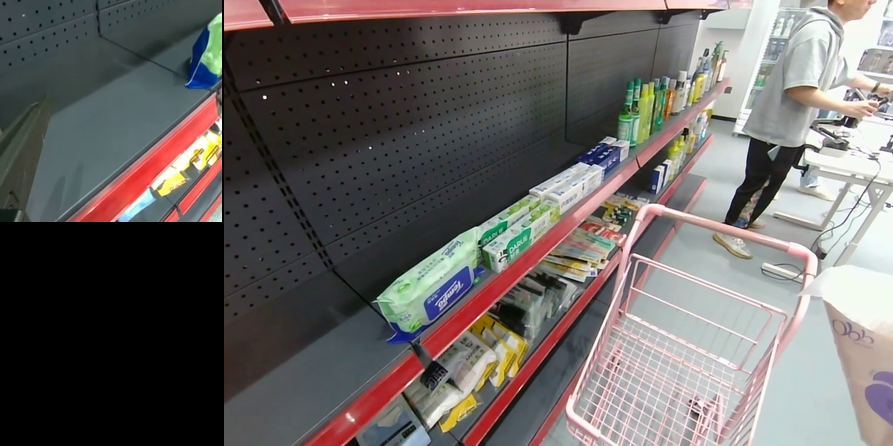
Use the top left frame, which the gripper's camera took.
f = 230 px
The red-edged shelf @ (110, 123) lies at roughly 32.9 cm from the camera.
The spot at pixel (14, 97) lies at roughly 38.8 cm from the camera.
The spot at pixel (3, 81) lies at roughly 42.2 cm from the camera.
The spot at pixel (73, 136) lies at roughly 31.8 cm from the camera.
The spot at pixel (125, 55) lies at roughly 46.5 cm from the camera.
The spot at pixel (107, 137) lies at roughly 31.0 cm from the camera.
